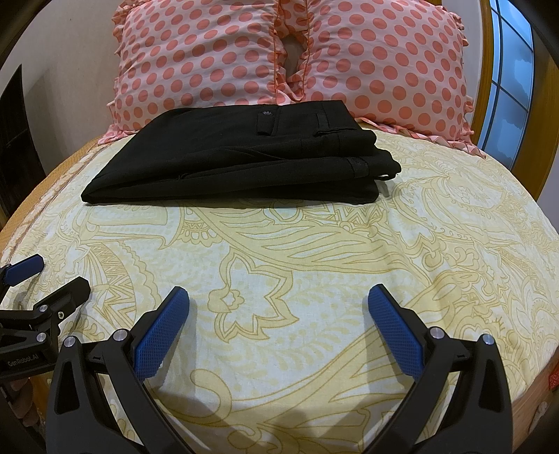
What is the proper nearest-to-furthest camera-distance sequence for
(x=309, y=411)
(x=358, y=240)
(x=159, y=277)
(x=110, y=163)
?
(x=309, y=411) < (x=159, y=277) < (x=358, y=240) < (x=110, y=163)

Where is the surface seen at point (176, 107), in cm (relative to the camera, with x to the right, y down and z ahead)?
(-21.5, -25.1, 36.5)

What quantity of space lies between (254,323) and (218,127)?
0.23 meters

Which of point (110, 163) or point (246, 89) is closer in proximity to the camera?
point (110, 163)

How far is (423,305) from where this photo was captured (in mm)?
100

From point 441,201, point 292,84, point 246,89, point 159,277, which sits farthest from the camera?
point 292,84

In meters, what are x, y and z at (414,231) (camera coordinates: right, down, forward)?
(0.105, 0.003, 0.144)

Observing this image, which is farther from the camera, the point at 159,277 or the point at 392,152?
the point at 392,152

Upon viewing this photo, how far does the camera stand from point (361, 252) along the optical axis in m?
0.14

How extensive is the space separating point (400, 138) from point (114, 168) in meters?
0.45

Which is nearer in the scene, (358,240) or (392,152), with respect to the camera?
(358,240)

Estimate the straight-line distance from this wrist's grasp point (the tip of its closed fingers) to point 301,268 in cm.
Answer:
1.7

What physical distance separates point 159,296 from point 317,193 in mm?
140

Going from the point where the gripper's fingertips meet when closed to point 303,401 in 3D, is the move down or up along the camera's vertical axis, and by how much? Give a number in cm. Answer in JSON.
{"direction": "down", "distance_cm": 4.2}

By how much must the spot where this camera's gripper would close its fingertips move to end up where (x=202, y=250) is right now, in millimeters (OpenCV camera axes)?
(-53, -21, 12)

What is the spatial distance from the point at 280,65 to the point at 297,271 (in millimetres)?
447

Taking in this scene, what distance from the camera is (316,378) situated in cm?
8.2

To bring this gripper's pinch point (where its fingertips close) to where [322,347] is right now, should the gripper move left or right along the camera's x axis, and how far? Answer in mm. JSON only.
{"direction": "right", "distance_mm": 21}

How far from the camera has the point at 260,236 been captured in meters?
0.15

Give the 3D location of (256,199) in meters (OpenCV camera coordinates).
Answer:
(-0.019, -0.023, 0.181)

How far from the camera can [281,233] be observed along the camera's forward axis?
0.496ft

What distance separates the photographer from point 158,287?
0.385ft

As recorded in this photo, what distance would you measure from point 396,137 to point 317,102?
6.08 inches

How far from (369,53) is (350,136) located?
0.28 meters

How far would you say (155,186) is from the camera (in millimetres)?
170

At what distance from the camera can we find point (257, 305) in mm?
112

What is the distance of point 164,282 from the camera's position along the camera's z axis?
12.1 cm
